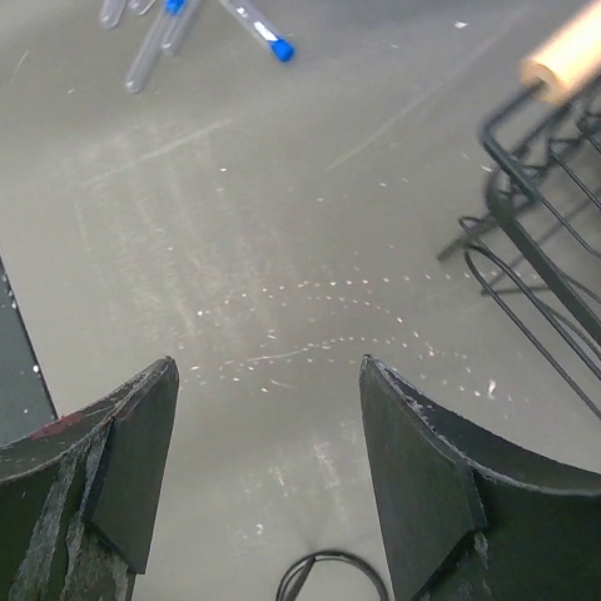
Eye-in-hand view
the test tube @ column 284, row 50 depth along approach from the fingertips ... 11.9 inches.
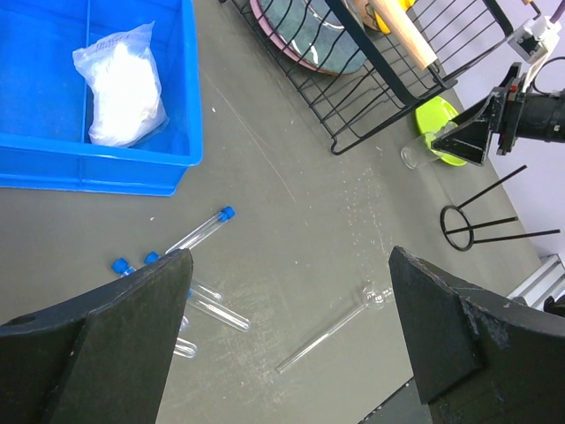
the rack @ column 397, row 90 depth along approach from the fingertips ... 10.0 inches.
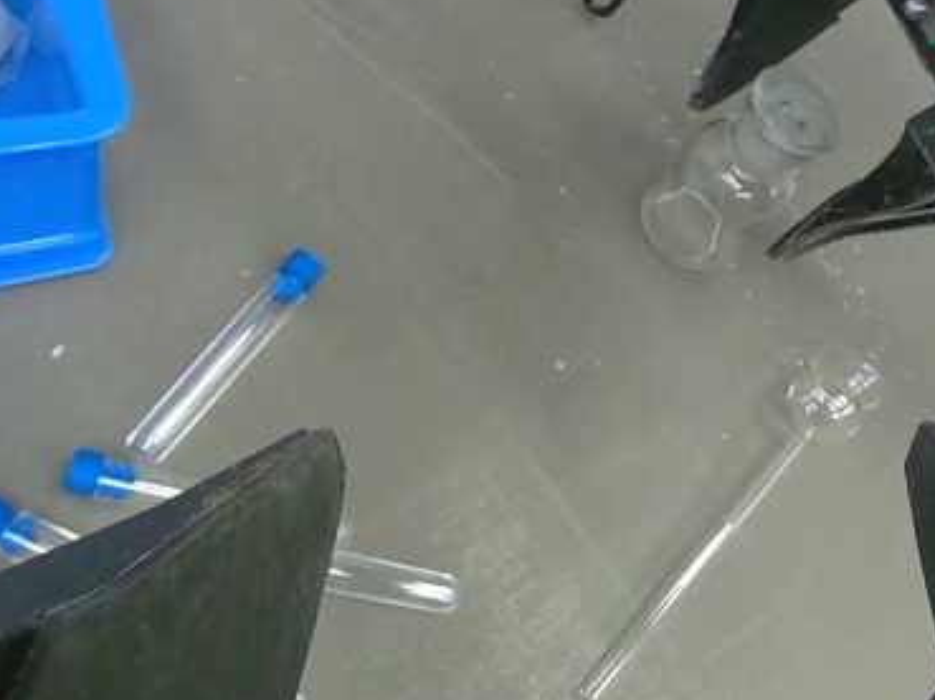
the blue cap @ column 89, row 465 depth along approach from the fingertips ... 2.8 inches.
